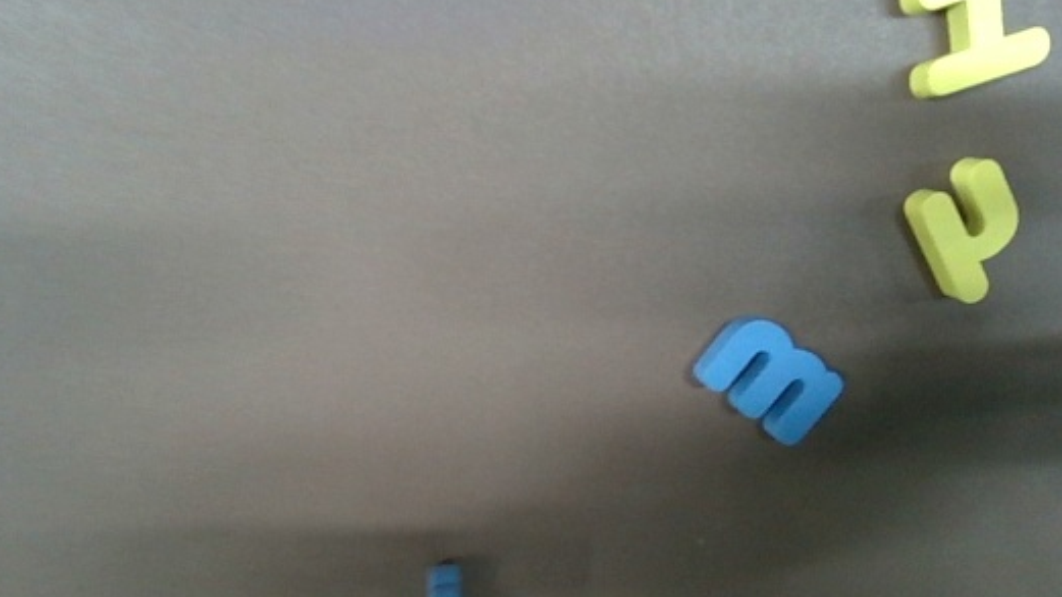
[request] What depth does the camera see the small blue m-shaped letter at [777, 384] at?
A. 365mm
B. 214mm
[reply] B.
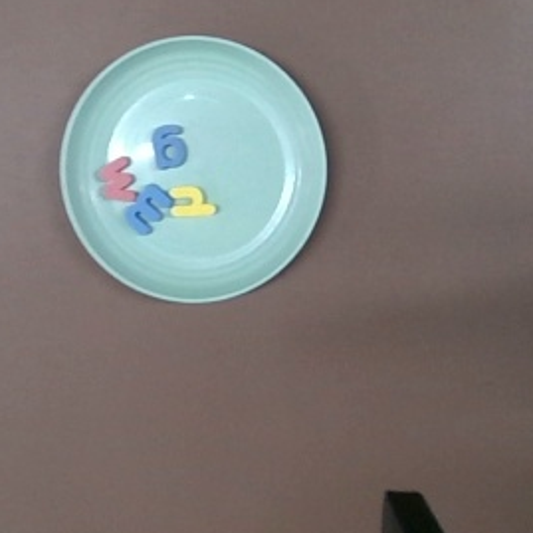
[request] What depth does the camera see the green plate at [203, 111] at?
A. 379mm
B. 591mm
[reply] B.
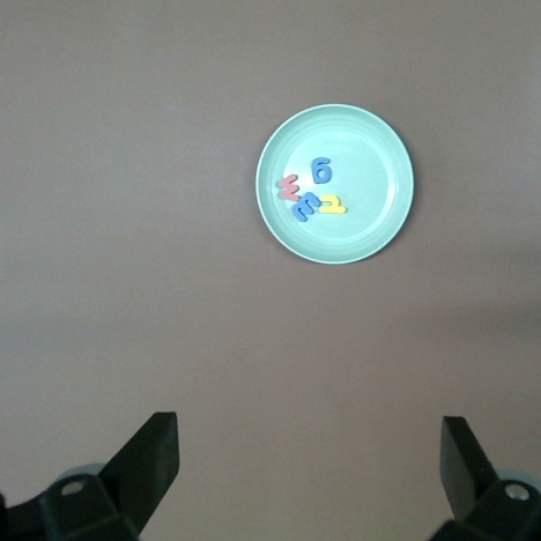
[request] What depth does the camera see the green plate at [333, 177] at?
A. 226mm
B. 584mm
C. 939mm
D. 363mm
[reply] B.
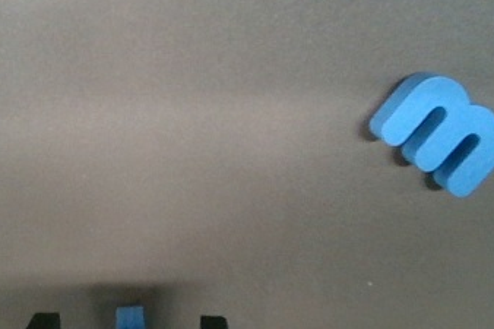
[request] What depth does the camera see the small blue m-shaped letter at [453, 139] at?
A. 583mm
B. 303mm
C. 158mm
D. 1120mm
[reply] C.
